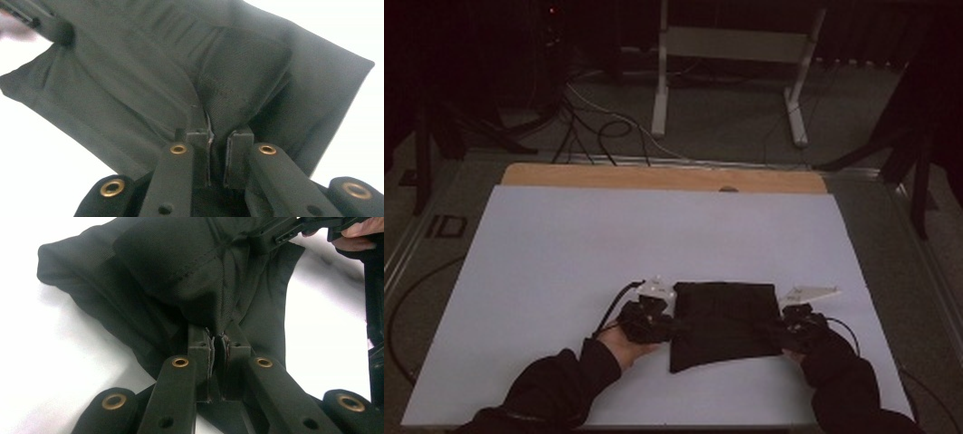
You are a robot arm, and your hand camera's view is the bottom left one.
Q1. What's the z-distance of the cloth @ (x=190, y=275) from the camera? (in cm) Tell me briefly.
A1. It's roughly 9.2 cm from the lens.

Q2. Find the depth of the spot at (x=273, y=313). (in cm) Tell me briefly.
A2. I'd estimate 17.1 cm.

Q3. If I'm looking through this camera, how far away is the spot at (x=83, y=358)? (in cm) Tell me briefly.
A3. Looks like 10.5 cm.

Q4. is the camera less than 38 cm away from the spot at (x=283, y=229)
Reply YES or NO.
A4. YES

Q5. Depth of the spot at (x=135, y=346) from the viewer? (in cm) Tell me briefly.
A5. That's 9.7 cm.

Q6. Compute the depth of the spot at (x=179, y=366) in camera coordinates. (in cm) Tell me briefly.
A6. The depth is 7.2 cm.

